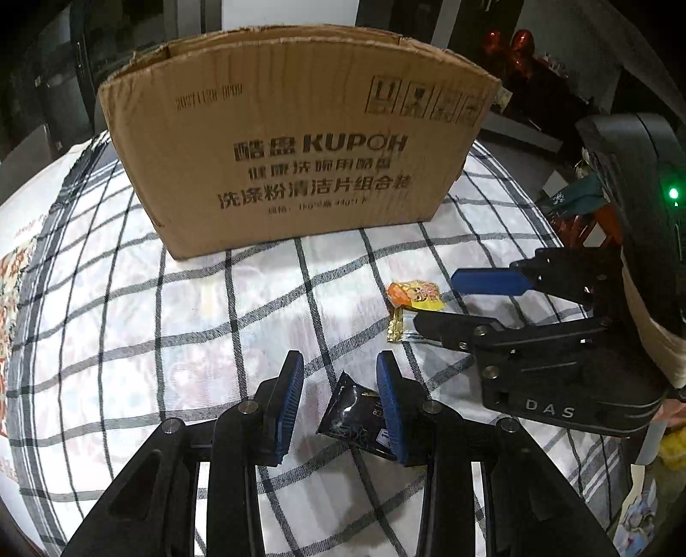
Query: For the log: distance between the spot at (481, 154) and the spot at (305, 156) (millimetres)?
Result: It's about 354 millimetres.
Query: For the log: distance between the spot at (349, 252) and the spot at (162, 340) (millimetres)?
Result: It's about 159 millimetres.
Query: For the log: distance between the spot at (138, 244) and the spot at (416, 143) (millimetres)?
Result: It's about 244 millimetres.
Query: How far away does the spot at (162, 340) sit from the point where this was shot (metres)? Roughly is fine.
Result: 0.15 metres or so.
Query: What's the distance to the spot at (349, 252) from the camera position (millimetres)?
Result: 209 millimetres or so.
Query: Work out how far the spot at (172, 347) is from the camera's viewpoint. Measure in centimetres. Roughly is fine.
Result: Depth: 15 centimetres.
